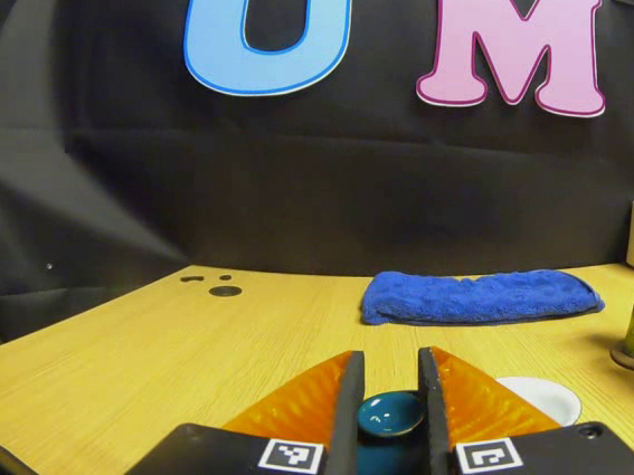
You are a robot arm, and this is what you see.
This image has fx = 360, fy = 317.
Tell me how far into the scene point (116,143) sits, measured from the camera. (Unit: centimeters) 59.4 centimetres
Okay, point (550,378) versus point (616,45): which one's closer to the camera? point (550,378)
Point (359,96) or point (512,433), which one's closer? point (512,433)
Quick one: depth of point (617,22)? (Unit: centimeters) 39.7 centimetres
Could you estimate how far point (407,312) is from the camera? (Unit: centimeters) 46.3 centimetres
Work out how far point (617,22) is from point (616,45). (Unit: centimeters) 6.2 centimetres
